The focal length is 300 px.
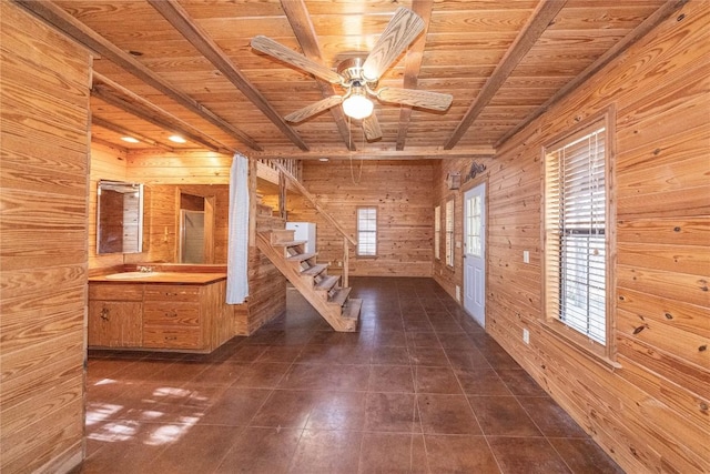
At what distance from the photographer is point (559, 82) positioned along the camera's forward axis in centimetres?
219

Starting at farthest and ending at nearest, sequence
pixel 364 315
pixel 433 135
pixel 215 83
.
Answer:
1. pixel 364 315
2. pixel 433 135
3. pixel 215 83

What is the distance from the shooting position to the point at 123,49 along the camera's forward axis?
1.83 m

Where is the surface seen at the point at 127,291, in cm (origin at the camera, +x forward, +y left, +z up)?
(329, 246, -59)

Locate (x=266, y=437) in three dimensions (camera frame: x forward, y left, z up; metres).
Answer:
(2.00, 0.58, -1.32)

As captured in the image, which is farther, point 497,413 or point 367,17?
point 497,413

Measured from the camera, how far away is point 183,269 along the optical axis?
4.06 m

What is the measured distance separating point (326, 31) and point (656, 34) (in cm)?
171

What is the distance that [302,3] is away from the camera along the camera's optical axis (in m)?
1.43

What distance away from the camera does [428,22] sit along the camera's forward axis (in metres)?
1.55

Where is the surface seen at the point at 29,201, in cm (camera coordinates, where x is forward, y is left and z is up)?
(151, 161, 18)

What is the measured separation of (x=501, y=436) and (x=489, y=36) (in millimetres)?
2465

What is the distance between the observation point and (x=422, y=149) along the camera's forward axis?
3.80 m

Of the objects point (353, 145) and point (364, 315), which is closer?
point (353, 145)

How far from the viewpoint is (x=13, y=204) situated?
144 centimetres

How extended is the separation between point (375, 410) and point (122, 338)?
2903 mm

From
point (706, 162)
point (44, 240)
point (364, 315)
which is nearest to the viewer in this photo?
point (706, 162)

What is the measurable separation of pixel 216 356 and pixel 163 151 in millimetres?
2760

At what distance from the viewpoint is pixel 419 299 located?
6086mm

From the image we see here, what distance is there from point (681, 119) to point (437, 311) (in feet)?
13.6

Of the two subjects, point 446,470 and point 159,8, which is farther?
point 446,470

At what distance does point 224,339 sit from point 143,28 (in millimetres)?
3177

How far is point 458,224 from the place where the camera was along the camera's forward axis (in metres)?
5.76
